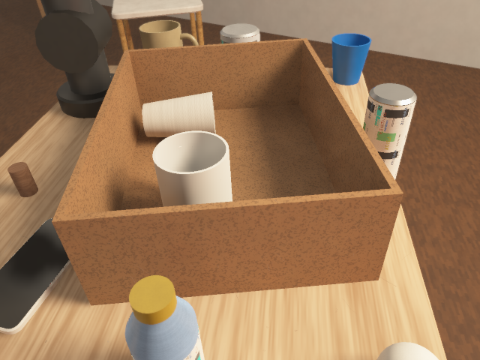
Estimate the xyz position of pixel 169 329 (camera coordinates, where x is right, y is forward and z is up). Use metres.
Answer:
(-0.047, 0.265, -0.101)

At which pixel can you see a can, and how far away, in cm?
(389, 121), 45.5 cm

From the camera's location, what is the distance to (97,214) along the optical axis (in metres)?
0.33

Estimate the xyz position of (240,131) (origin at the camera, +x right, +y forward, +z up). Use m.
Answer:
(0.001, 0.653, 0.080)

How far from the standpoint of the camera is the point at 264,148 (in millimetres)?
610

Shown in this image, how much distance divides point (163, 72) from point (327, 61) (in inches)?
79.29

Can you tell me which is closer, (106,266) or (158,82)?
(106,266)

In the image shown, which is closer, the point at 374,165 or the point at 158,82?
the point at 374,165

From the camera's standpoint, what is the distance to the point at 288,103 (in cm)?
71.7

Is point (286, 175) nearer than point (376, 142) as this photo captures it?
No

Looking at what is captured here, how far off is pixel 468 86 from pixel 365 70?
1.814 ft

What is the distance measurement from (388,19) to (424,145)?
111.2 cm

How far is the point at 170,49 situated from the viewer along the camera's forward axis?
639mm

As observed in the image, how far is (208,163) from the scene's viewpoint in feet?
1.58

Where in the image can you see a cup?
[349,57]

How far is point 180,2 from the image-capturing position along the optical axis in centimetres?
195.1

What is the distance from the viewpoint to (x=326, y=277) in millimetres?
404

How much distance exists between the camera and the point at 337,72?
2.527ft

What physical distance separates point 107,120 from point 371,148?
31.3cm
